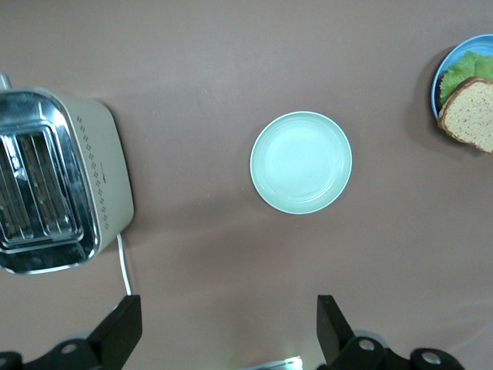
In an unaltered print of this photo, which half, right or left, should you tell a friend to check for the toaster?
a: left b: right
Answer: a
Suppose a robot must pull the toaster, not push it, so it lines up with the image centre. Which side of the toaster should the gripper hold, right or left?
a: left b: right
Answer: b
